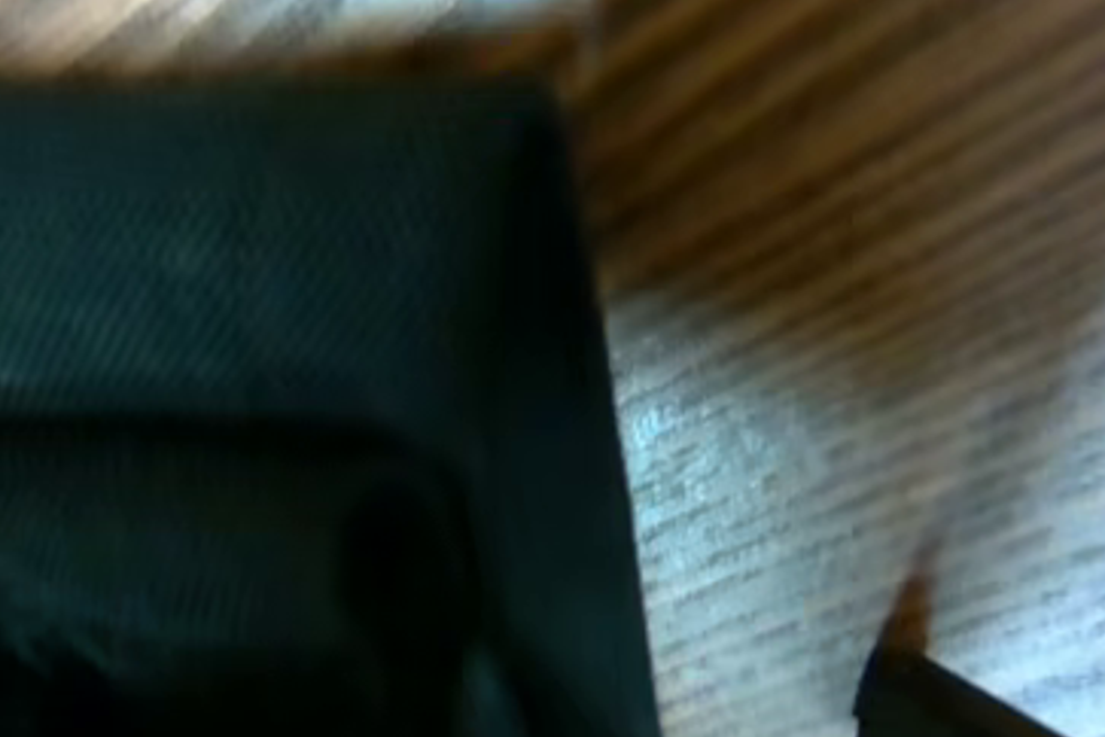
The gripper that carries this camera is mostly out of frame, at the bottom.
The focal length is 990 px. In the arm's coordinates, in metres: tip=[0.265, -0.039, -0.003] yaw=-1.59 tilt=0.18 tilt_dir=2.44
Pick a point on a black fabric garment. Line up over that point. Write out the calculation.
Black fabric garment: pixel (80, 385)
Going straight down, the gripper lands at: (453, 696)
Gap right in the image ≈ -0.032 m
Gap up in the image ≈ 0.032 m
Image right, in the arm's axes = (cos(yaw), sin(yaw)) = (cos(-1.59), sin(-1.59)) = (-0.019, -1.000)
Image up, in the arm's axes = (-sin(yaw), cos(yaw)) = (1.000, -0.019)
Move = gap right × image right + gap up × image up = -0.032 × (-0.019, -1.000) + 0.032 × (1.000, -0.019) = (0.033, 0.031) m
Target = tip + move = (0.265, -0.039) + (0.033, 0.031) = (0.298, -0.008) m
Distance to move = √(0.033² + 0.031²) = 0.045 m
Lined up already (within 0.02 m)? 0.045 ≥ 0.02, so no
